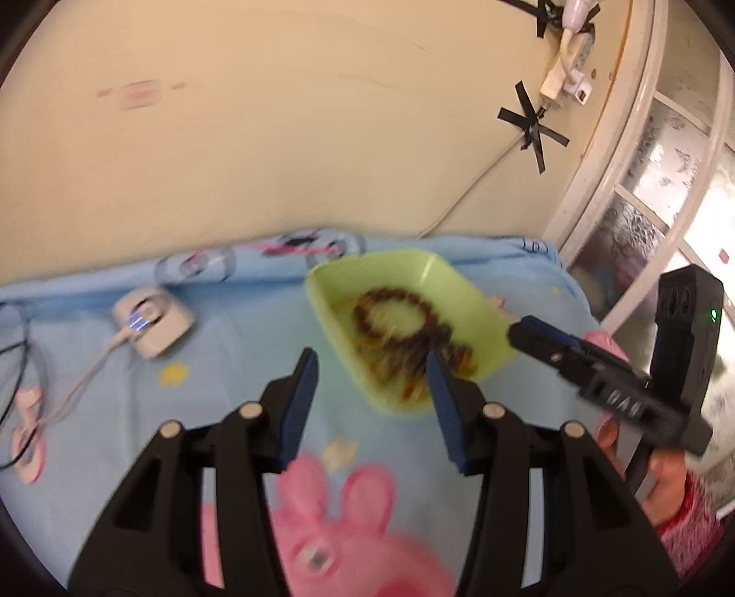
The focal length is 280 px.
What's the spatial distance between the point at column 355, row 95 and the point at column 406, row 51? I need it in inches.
3.0
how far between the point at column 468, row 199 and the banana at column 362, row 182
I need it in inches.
Banana not visible.
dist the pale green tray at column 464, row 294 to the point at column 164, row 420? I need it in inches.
12.8
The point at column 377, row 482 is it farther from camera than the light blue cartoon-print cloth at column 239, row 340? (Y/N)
N.
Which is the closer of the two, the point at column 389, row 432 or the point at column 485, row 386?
point at column 389, row 432
